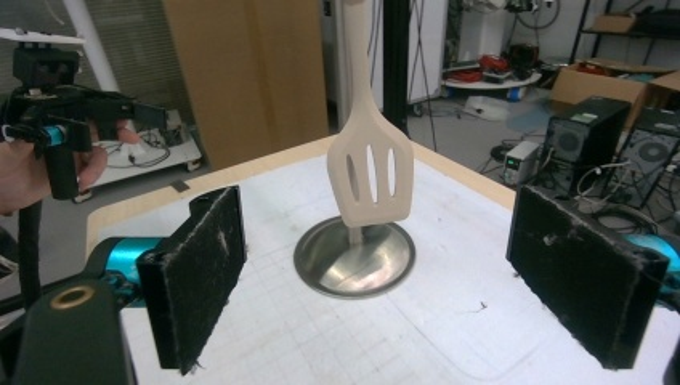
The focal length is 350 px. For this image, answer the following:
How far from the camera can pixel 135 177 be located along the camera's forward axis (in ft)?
6.80

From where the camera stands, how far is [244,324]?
1.152ft

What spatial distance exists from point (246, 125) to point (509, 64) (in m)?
2.19

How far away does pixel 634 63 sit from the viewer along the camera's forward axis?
2618mm

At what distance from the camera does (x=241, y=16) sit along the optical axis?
172.2cm

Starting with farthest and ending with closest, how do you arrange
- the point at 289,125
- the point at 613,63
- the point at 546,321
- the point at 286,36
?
the point at 613,63, the point at 289,125, the point at 286,36, the point at 546,321

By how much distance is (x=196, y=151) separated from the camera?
214.5 centimetres

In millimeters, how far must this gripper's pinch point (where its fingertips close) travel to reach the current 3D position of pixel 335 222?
368

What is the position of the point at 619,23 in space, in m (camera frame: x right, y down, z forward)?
(1.975, -1.191, 2.443)

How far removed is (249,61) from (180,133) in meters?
0.74

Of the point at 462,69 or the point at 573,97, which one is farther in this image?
the point at 462,69

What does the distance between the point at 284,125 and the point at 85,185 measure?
1.81 metres

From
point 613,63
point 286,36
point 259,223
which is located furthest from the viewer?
point 613,63

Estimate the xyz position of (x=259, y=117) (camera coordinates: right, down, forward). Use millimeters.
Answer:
(-474, -433, 2041)

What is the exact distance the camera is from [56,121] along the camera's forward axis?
0.28 m

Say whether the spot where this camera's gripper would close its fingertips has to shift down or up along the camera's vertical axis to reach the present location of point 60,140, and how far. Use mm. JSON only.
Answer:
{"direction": "up", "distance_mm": 48}

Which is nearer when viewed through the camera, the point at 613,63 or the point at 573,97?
the point at 573,97

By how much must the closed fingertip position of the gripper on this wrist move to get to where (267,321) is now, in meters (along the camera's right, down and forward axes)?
(-0.083, 0.125, 0.240)

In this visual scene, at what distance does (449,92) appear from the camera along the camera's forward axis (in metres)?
2.93

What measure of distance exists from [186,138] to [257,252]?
208.2 centimetres

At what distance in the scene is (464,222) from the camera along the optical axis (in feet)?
1.53

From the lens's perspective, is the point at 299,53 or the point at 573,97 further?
the point at 573,97

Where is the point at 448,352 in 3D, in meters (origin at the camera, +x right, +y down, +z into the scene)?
(0.097, 0.144, 0.311)

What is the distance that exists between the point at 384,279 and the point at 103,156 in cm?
34.3

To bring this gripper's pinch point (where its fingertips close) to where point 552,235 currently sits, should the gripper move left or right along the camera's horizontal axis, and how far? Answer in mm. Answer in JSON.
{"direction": "right", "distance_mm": 39}

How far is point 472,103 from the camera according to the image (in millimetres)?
2647

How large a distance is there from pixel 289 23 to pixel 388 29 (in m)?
0.72
